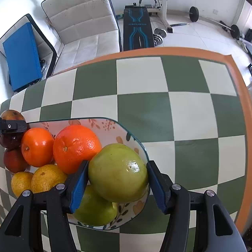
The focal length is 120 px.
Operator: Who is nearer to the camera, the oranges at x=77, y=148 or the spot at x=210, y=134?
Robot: The oranges at x=77, y=148.
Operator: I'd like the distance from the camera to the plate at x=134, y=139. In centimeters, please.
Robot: ~14.2 cm.
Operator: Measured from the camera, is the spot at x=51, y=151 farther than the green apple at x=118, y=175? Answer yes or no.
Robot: Yes.
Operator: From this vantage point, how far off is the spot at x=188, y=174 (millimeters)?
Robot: ~152 mm.
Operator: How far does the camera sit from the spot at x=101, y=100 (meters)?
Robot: ~0.191 m.
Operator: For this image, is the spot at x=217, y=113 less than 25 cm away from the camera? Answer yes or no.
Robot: Yes.
